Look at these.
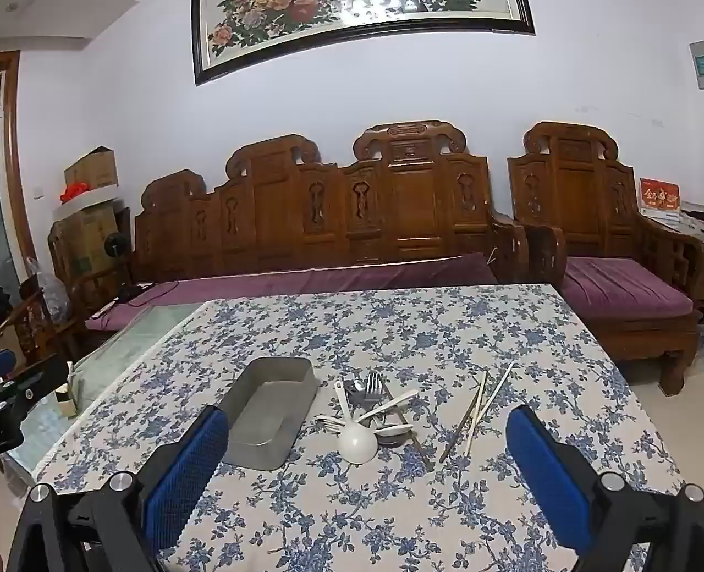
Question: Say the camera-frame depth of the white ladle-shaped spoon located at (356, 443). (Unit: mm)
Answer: 416 mm

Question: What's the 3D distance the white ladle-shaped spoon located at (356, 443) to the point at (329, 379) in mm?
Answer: 189 mm

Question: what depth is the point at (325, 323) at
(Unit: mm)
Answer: 805 mm

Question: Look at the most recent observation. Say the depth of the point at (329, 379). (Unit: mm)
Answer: 595 mm

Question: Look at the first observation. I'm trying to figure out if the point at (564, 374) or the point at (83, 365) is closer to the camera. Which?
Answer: the point at (564, 374)

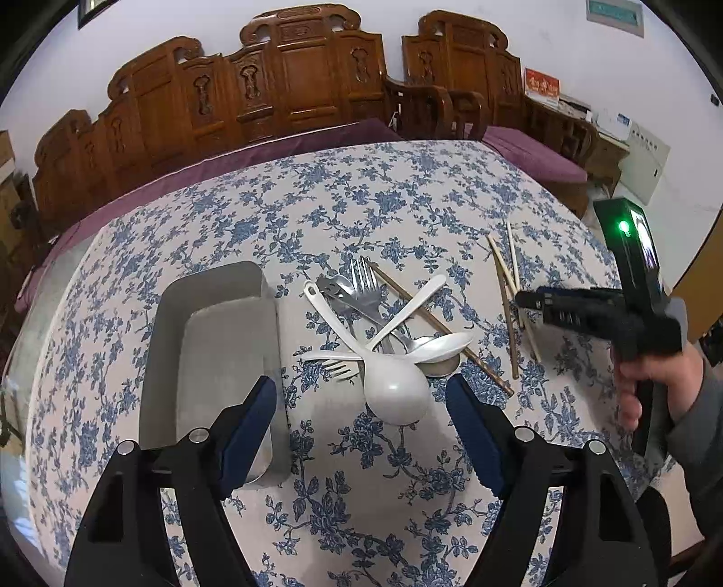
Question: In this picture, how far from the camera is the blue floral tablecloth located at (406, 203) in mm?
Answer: 411 mm

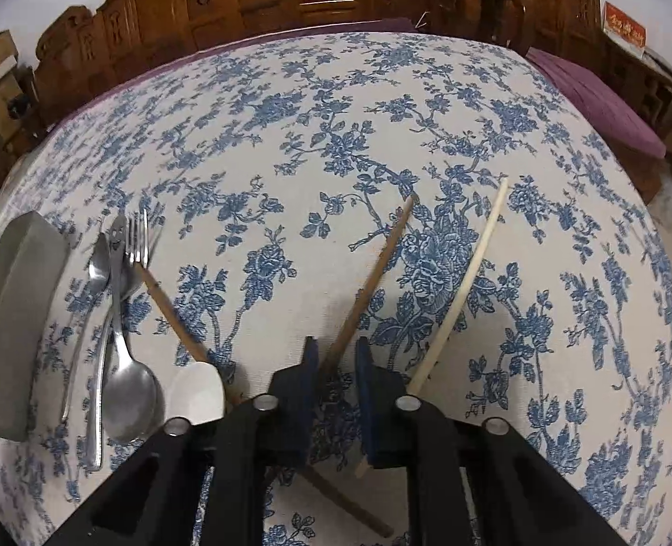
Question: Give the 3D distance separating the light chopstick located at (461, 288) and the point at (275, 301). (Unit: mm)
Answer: 94 mm

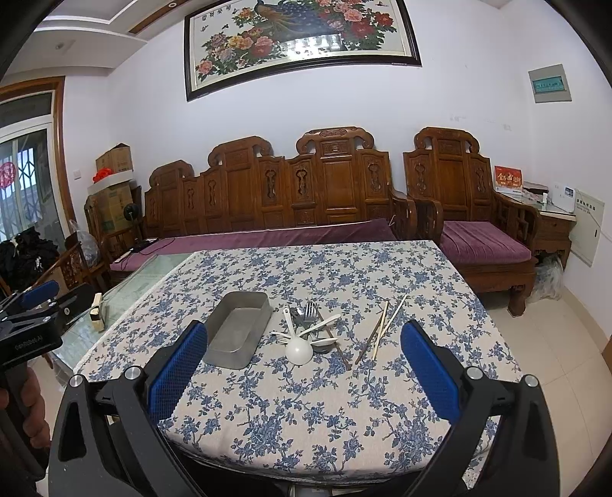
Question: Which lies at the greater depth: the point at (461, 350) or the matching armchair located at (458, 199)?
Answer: the matching armchair located at (458, 199)

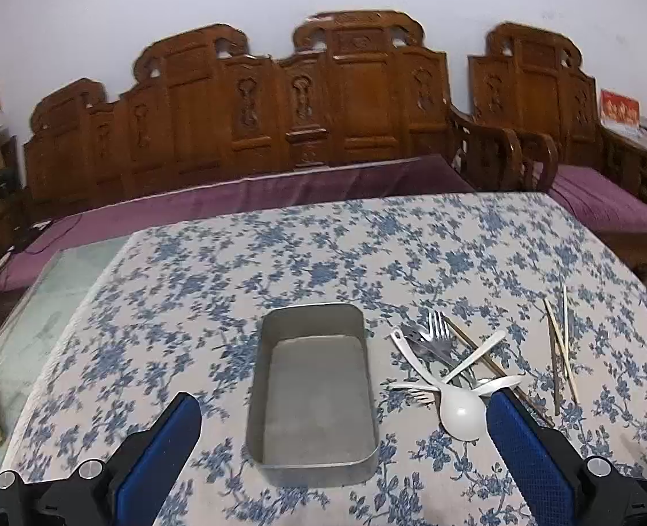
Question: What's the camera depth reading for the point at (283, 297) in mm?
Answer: 539 mm

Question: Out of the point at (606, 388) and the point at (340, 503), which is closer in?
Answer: the point at (340, 503)

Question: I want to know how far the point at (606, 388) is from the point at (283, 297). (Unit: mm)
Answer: 482 mm

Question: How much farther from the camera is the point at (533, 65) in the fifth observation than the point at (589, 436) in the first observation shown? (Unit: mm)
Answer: 833 mm

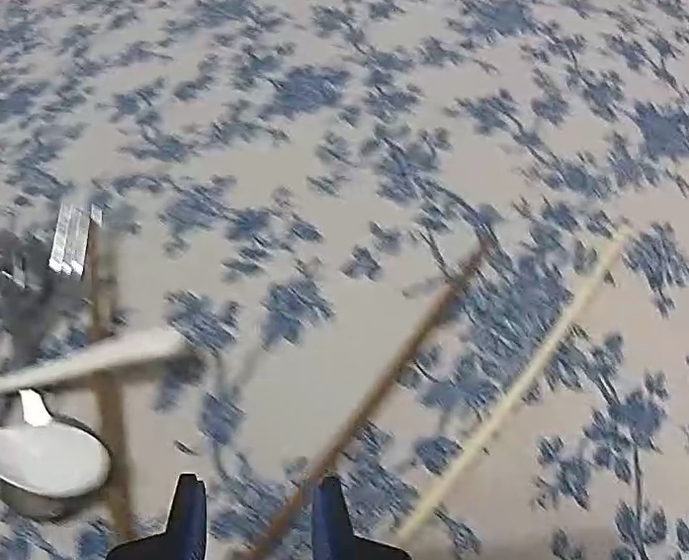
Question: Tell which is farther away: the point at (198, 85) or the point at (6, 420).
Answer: the point at (198, 85)

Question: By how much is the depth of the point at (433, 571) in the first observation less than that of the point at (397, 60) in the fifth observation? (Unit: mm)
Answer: 992 mm

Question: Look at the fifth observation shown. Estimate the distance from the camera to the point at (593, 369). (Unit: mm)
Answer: 346 mm

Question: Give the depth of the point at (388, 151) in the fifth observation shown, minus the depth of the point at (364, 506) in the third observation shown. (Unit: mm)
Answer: 1267 mm

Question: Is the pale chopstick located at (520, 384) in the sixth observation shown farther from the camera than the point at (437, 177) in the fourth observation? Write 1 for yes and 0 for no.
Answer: 0

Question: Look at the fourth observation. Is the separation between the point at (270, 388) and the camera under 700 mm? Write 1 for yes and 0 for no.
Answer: 1

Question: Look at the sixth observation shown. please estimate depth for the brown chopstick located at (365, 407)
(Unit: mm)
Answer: 224 mm

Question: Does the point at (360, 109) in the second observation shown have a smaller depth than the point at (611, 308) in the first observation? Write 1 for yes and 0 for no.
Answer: 0

